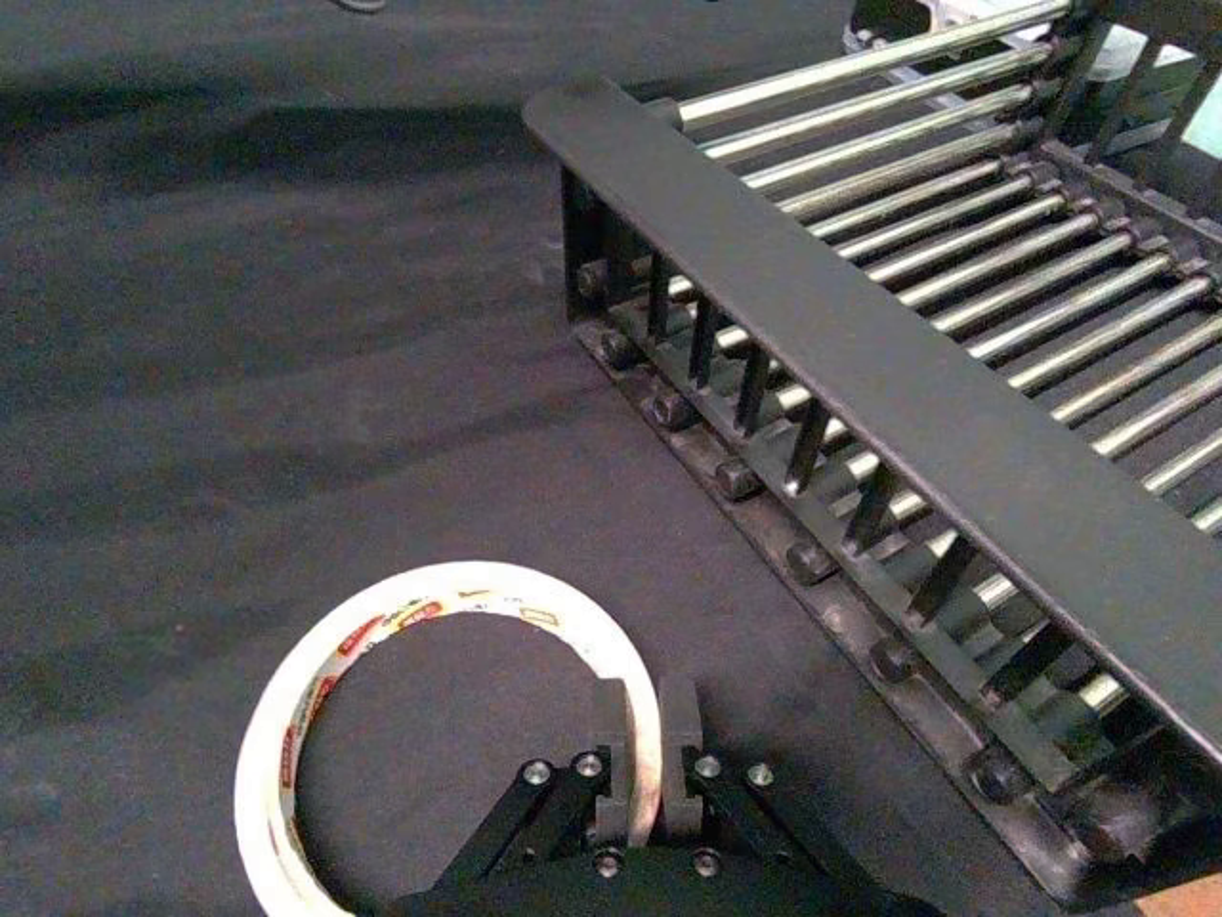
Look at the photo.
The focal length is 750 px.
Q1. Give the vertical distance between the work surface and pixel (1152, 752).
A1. About 2.0 inches.

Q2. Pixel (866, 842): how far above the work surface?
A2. About 0.0 inches.

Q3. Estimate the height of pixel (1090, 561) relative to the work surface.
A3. About 3.4 inches.

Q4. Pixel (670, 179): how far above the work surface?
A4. About 3.4 inches.

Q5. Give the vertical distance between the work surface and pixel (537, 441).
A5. About 0.0 inches.

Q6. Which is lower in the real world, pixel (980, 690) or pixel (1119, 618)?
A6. Pixel (980, 690).

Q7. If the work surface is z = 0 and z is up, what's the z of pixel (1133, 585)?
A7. About 3.4 inches.

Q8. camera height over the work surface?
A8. About 7.0 inches.

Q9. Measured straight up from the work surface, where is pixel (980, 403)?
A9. About 3.4 inches.

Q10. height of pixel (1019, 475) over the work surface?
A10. About 3.4 inches.

